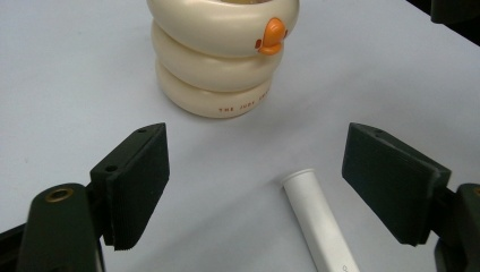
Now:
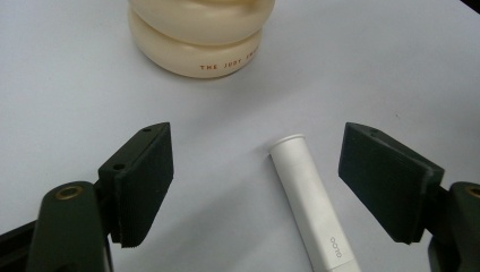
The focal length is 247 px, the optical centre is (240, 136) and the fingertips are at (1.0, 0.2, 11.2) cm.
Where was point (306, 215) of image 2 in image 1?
[317, 241]
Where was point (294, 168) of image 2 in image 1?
[306, 199]
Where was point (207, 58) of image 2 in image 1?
[224, 101]
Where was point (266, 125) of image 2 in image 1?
[278, 159]
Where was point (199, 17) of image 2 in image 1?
[217, 69]
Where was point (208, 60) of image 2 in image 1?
[226, 103]
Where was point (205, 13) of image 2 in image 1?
[222, 66]
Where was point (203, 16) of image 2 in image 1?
[220, 69]
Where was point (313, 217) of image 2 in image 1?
[322, 240]
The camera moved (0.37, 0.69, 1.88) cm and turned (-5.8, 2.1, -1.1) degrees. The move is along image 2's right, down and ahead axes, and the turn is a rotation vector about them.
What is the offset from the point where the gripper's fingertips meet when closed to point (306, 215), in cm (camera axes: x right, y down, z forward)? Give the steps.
Same point in image 1: (317, 241)
Lens distortion: small
Without the rotation = (317, 241) rotated by (5.8, -2.1, 1.1) degrees = (303, 213)
Shift in x = 303 - 306 = -3 px, too small to triangulate
Depth: about 14.3 cm
Right of the camera = (x - centre x) * depth / focal length = (306 - 240) * 14.3 / 247 = 3.8 cm
Down from the camera = (y - centre y) * depth / focal length = (215 - 136) * 14.3 / 247 = 4.6 cm
Offset = (right, down, depth) - fingertips = (3.8, 4.6, 14.3) - (1.0, 0.2, 11.2) = (2.8, 4.4, 3.1) cm
Would closing now pinch that exact spot? no
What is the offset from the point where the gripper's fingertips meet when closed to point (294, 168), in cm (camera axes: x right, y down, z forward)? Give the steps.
Same point in image 1: (306, 199)
Lens distortion: small
Without the rotation = (306, 199) rotated by (5.8, -2.1, 1.1) degrees = (294, 174)
Shift in y = 174 - 168 = 6 px, too small to triangulate
Depth: about 15.1 cm
Right of the camera = (x - centre x) * depth / focal length = (294 - 240) * 15.1 / 247 = 3.3 cm
Down from the camera = (y - centre y) * depth / focal length = (168 - 136) * 15.1 / 247 = 2.0 cm
Offset = (right, down, depth) - fingertips = (3.3, 2.0, 15.1) - (1.0, 0.2, 11.2) = (2.3, 1.8, 3.9) cm
Would closing now pinch that exact spot? no
